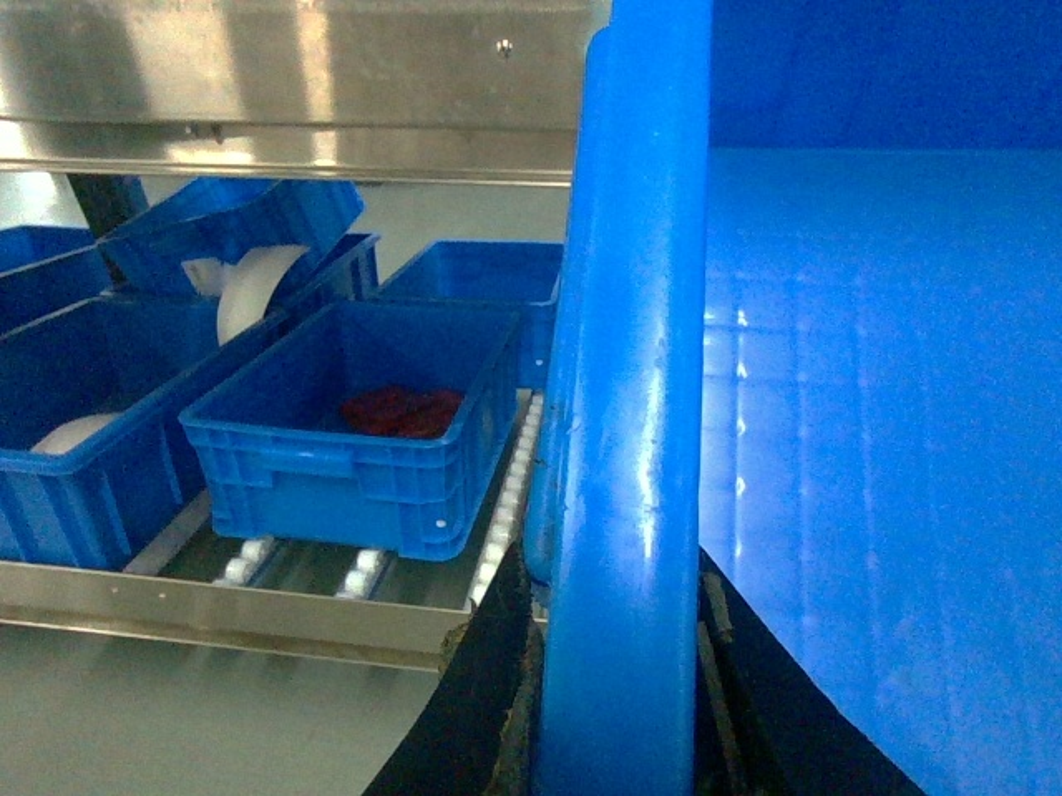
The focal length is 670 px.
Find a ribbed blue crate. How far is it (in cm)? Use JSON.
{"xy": [219, 216], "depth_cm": 107.1}
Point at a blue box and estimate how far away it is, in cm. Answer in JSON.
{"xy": [63, 266], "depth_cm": 113.4}
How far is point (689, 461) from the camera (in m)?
0.08
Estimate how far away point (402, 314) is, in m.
1.08
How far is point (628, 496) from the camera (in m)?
0.07
